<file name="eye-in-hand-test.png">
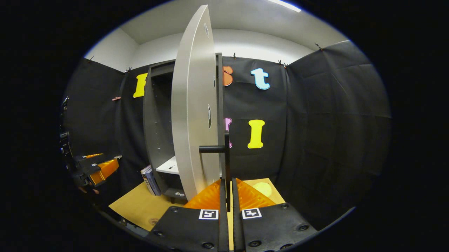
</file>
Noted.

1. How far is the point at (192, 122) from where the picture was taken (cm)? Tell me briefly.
8.3 cm from the camera.
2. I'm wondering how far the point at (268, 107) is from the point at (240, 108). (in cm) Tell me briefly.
Roughly 24.9 cm in a straight line.
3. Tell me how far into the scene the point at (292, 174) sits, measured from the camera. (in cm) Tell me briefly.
Looks like 78.5 cm.
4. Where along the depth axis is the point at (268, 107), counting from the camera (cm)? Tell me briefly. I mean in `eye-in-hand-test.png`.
Depth: 90.2 cm.
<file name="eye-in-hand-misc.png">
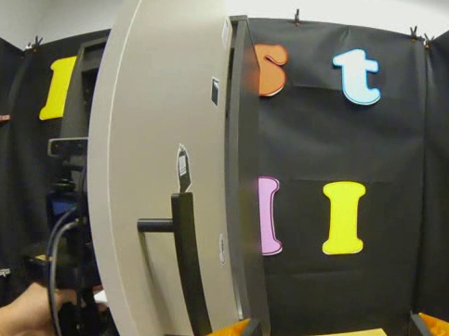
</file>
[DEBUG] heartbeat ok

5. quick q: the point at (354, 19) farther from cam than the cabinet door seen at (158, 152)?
Yes.
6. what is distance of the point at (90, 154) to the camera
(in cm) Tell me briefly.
The point at (90, 154) sits about 13.2 cm away.
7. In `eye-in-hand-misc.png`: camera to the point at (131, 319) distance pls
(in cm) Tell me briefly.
Around 12.8 cm.
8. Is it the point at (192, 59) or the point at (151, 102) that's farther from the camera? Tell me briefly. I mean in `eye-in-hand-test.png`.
That's the point at (151, 102).
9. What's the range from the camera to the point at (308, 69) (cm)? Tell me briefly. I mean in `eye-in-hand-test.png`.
The camera is 56.8 cm from the point at (308, 69).
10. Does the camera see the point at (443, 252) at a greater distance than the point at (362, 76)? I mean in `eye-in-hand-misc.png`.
No.
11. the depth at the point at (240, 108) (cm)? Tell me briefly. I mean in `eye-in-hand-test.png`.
89.5 cm, roughly.
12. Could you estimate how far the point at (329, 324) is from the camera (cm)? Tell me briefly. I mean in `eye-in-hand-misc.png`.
The camera is 87.6 cm from the point at (329, 324).
